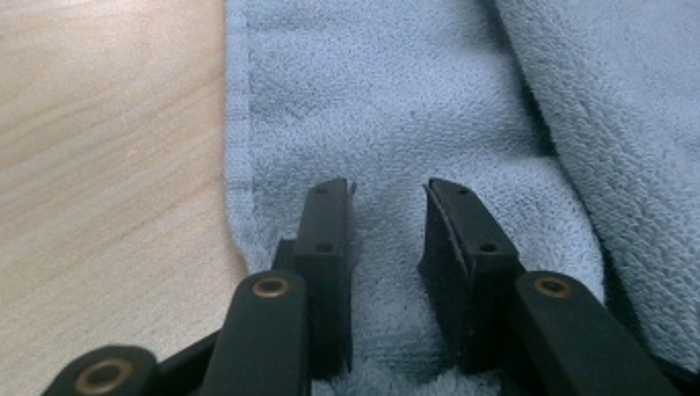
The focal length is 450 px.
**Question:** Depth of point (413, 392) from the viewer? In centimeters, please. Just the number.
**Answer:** 8.5

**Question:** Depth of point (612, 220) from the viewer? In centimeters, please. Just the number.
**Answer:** 10.8

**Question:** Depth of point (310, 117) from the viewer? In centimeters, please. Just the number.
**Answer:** 12.2

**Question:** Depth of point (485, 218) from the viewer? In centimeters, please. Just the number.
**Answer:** 8.3

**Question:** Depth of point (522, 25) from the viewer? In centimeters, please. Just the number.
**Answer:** 15.6

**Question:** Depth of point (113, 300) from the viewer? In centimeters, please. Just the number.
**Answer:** 10.1

